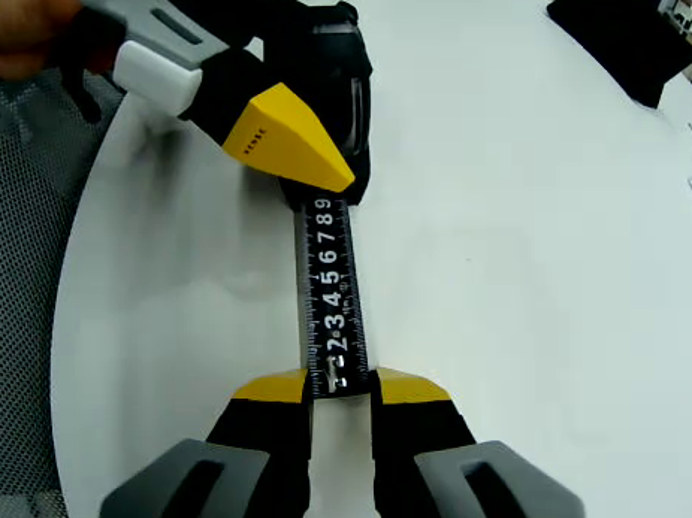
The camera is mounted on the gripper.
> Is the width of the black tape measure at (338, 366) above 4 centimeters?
nope
